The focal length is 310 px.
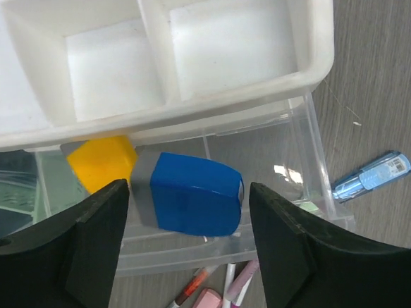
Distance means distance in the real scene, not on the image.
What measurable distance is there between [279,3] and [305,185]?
24.1 centimetres

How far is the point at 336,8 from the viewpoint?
33.2 cm

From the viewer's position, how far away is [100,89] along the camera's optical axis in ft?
0.512

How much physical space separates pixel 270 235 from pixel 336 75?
279mm

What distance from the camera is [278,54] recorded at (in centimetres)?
14.4

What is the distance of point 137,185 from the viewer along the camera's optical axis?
148mm

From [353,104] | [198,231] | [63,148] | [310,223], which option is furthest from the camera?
[353,104]

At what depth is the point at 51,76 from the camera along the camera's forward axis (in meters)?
0.151

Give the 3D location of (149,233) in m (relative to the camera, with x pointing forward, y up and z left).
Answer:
(0.381, -0.100, 0.071)

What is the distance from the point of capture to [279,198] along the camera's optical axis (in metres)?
0.117

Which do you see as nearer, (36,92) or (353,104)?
(36,92)

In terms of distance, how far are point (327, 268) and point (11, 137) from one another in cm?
15.7

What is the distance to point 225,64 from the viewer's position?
14.7 centimetres

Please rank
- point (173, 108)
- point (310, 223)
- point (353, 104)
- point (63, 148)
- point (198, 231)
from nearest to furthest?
point (310, 223), point (173, 108), point (198, 231), point (63, 148), point (353, 104)

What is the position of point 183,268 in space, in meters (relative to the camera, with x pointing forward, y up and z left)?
(0.376, -0.141, 0.027)

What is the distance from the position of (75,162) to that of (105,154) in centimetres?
2.4

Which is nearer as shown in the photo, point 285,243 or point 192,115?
point 285,243

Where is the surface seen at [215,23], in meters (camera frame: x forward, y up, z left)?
(0.146, 0.063, -0.005)

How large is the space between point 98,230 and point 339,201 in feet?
0.972

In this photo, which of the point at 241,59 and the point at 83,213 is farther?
the point at 241,59

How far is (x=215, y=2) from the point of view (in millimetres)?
144

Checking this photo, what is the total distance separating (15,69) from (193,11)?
4.32 inches

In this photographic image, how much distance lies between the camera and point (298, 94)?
0.133 metres
